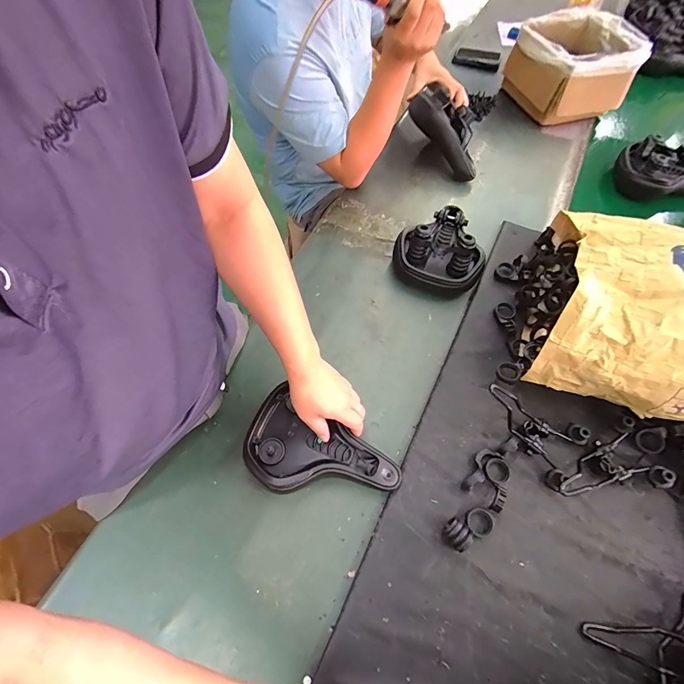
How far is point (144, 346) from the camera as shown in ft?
1.049

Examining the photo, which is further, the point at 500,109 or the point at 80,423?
the point at 500,109

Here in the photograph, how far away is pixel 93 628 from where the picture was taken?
0.288 m

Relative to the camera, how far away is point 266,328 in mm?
462

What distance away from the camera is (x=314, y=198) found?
3.604ft

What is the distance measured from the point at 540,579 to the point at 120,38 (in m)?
0.738

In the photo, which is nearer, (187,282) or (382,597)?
(187,282)

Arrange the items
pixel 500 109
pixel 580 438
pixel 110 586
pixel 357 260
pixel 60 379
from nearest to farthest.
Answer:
1. pixel 60 379
2. pixel 110 586
3. pixel 580 438
4. pixel 357 260
5. pixel 500 109

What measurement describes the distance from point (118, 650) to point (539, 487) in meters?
0.590

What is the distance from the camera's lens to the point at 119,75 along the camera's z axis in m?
0.194

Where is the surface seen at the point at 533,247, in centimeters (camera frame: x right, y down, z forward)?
(44.9, -22.1, 83.5)

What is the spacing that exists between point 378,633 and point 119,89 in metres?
0.645

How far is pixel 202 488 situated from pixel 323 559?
0.226 m

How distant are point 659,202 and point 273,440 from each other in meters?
1.163

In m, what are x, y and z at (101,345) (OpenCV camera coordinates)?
(-0.196, 0.003, 0.289)

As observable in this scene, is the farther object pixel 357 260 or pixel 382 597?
pixel 357 260

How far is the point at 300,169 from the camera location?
1.039 m

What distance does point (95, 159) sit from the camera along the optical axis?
0.205 meters

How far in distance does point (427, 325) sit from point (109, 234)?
0.622 metres

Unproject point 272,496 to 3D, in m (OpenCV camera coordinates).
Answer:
(-0.117, 0.257, 0.593)

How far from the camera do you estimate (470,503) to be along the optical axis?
1.884ft

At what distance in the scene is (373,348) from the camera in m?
0.731

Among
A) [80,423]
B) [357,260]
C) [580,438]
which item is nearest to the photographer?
[80,423]
